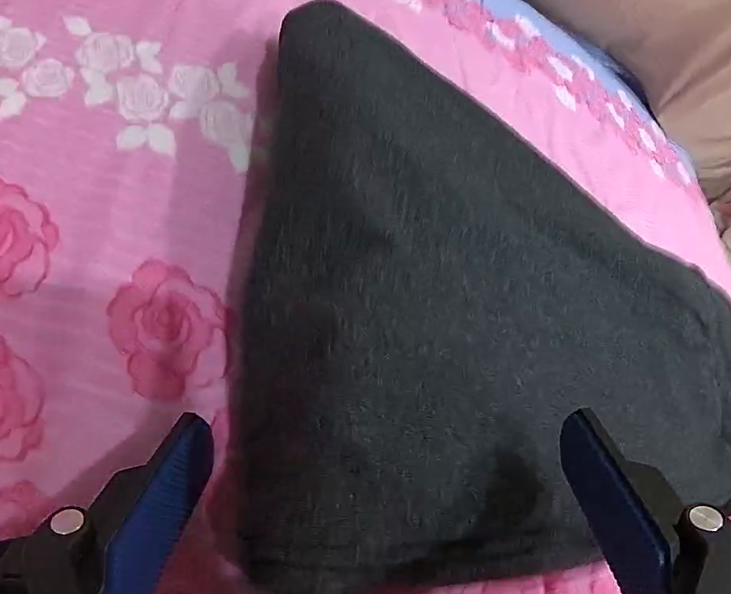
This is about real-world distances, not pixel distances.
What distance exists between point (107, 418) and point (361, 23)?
0.18m

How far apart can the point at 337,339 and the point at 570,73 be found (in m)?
0.48

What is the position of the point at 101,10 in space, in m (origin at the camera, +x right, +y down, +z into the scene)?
(-0.113, -0.119, 0.157)

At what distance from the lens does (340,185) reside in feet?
0.46

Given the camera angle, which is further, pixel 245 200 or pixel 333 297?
pixel 245 200

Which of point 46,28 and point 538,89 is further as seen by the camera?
point 538,89

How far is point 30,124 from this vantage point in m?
0.12

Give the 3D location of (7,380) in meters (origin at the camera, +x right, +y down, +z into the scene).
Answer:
(-0.087, 0.020, 0.094)

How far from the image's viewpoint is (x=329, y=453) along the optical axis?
0.360 feet

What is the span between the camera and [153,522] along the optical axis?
80mm

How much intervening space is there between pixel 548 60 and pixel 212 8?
0.38m

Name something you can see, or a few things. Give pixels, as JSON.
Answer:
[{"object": "dark grey pants", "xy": [450, 313]}]

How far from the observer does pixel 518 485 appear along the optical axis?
131mm

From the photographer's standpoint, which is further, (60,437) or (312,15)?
(312,15)

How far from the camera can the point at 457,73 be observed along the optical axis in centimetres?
30.3

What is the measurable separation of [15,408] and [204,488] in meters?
0.05

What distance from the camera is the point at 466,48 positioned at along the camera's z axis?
1.106ft

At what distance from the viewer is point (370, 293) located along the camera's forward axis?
0.426 ft
